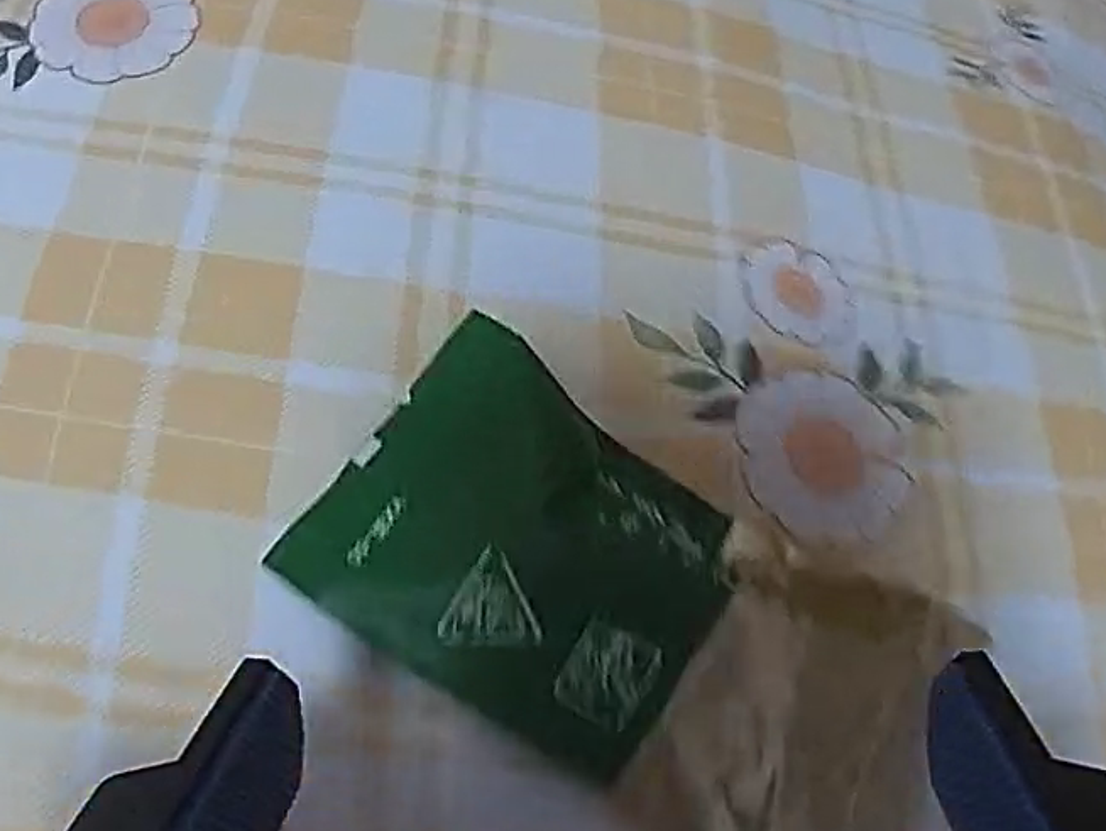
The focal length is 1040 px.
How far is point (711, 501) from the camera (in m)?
0.185
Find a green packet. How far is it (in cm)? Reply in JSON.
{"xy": [496, 547], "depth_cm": 15.7}
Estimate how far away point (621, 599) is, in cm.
16.2
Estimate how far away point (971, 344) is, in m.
0.229
